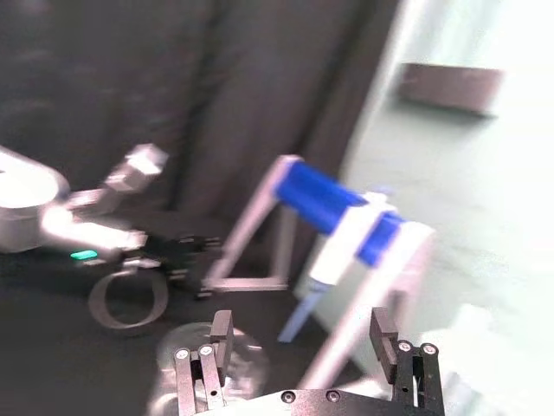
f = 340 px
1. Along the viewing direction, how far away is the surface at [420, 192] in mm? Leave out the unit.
843
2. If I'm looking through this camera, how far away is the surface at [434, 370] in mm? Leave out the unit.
124
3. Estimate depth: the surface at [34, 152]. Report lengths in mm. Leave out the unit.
749
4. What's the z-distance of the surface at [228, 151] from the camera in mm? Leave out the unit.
926
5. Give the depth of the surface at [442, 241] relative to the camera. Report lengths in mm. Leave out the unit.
779
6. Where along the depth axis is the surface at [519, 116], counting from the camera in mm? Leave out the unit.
674
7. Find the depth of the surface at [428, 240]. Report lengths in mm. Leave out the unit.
400
